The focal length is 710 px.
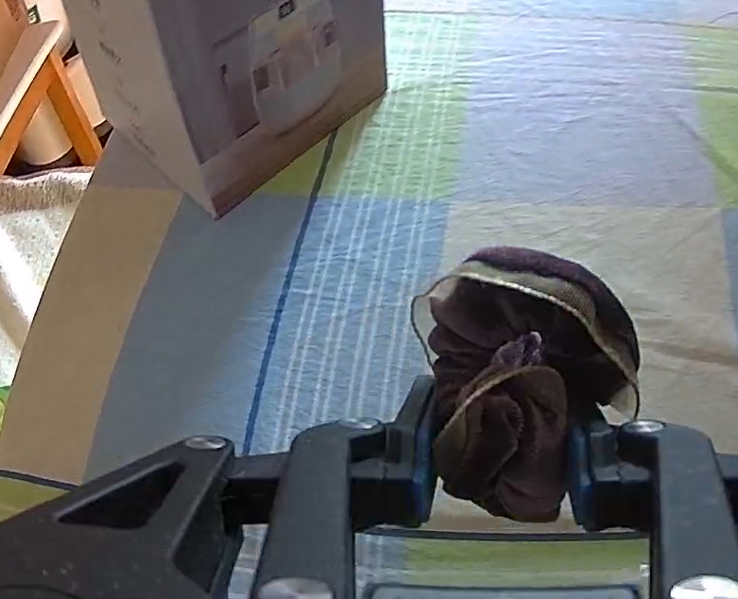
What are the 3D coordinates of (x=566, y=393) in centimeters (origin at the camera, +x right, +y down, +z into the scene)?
(3.5, 1.7, 12.3)

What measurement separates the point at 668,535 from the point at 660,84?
39.4 cm

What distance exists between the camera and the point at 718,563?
63mm

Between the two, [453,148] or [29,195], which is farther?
[29,195]

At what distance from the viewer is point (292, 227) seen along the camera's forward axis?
361 millimetres

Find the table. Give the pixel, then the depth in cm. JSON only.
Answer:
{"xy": [565, 114], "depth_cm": 39.0}

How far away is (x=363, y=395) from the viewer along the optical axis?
12.10 inches

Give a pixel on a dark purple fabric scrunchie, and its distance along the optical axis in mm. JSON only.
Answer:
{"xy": [518, 369], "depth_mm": 121}

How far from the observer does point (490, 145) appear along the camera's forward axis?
0.382 metres

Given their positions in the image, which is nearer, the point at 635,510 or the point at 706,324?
the point at 635,510

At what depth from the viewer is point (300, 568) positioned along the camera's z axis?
71 mm

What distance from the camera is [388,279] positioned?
0.339m

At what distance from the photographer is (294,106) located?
1.172 ft

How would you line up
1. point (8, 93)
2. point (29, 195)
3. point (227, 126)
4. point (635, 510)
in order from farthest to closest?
point (8, 93) > point (29, 195) > point (227, 126) > point (635, 510)

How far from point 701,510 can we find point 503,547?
0.674ft

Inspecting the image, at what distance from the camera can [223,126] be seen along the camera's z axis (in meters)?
0.329

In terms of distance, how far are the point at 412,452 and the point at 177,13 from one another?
8.92 inches

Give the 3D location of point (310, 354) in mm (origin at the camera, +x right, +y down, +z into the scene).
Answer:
(-27, 25, 321)

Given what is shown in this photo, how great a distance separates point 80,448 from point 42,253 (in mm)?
501
